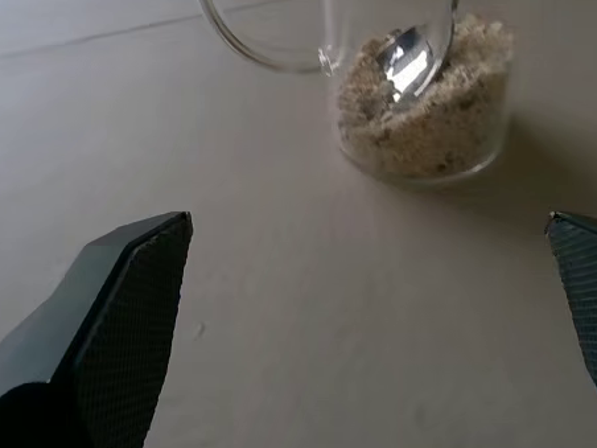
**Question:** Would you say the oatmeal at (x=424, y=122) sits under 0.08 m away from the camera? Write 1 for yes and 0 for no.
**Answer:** 0

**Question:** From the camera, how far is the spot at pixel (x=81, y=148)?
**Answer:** 0.218 m

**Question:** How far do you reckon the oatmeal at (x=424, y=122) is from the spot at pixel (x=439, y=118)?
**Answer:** 0.005 m

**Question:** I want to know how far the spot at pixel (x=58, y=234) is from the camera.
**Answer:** 0.183 m

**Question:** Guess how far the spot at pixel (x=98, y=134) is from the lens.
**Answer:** 0.225 m

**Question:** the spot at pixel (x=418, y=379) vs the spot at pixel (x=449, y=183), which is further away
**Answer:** the spot at pixel (x=449, y=183)

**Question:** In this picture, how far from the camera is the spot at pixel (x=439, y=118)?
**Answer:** 0.169 m

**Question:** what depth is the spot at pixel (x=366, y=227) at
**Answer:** 0.172 m

